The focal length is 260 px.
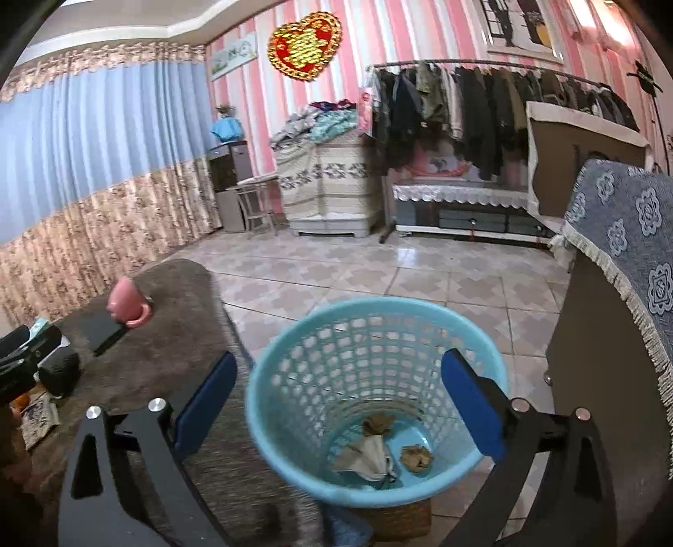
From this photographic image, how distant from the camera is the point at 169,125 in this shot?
80.52 inches

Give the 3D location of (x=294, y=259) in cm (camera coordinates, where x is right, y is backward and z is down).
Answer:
(-30.7, -182.5, -11.5)

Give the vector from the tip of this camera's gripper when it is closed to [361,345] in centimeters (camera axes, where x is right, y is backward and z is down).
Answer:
(3.2, -22.4, 6.1)

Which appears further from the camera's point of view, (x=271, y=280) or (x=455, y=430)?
(x=271, y=280)

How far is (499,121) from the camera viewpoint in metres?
1.16

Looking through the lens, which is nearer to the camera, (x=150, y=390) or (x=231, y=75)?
(x=150, y=390)

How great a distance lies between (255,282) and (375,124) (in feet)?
4.35

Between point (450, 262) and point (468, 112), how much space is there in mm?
983

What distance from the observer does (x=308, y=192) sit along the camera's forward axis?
2.00m

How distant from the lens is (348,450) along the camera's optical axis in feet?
1.11

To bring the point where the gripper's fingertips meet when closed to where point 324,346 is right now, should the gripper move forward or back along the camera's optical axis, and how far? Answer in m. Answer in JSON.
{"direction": "forward", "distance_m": 0.205}

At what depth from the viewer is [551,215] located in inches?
45.08

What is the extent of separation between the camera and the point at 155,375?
23.7 centimetres

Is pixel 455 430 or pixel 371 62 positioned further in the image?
pixel 371 62

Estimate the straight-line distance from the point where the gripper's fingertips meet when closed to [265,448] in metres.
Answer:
0.12

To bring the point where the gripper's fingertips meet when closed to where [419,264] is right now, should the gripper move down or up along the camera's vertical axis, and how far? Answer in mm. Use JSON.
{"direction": "up", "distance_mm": 107}

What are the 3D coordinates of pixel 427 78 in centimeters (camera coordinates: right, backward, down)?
(56.6, -121.4, -124.8)

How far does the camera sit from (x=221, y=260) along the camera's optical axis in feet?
6.76

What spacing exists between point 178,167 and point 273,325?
2340 mm

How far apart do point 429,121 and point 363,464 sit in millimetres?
1820

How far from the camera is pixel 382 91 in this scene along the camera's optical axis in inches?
55.07

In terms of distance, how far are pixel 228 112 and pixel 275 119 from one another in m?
0.66

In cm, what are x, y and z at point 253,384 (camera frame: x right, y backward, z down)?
(-8.1, -22.5, 10.4)

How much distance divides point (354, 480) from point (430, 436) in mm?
140

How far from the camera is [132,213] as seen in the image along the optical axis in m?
1.95

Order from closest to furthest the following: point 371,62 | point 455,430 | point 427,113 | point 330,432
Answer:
1. point 455,430
2. point 330,432
3. point 427,113
4. point 371,62

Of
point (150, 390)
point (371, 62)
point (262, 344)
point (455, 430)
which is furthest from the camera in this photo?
point (371, 62)
